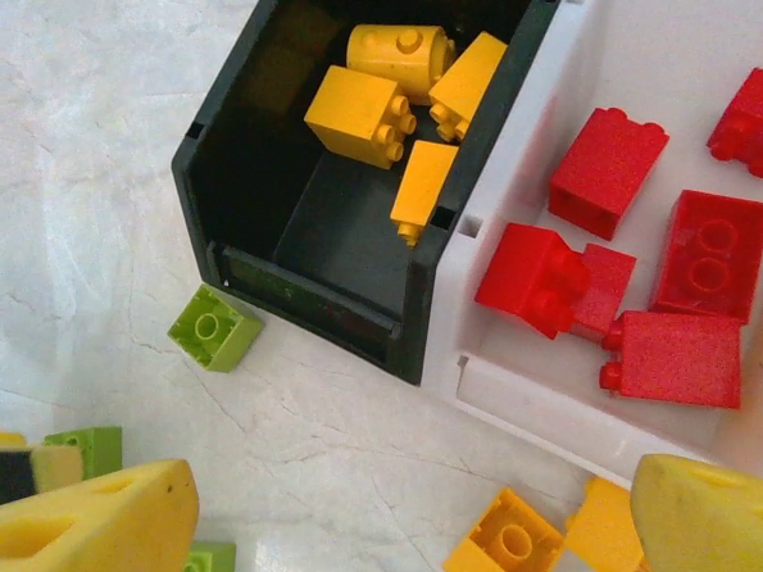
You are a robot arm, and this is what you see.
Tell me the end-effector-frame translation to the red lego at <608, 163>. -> right: 3.1 inches / up: 1.2 inches / forward: 5.3 inches
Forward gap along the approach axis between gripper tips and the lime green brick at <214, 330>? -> approx. 6.0 inches
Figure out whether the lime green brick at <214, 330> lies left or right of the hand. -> left
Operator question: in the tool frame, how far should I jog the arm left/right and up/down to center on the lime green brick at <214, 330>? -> left: 3.9 inches / down: 2.2 inches
